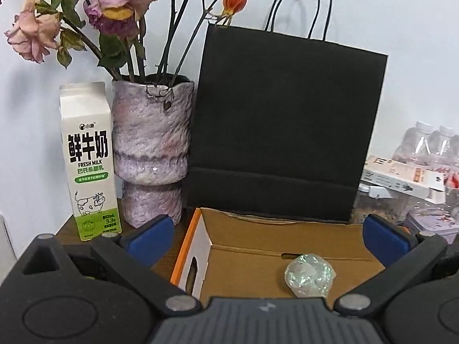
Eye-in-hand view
Query: Does the black paper bag measure less than 11 cm from side to side?
Result: no
Query: the depth at the black paper bag? Report lengths in cm. Leave out the unit.
Result: 40.4
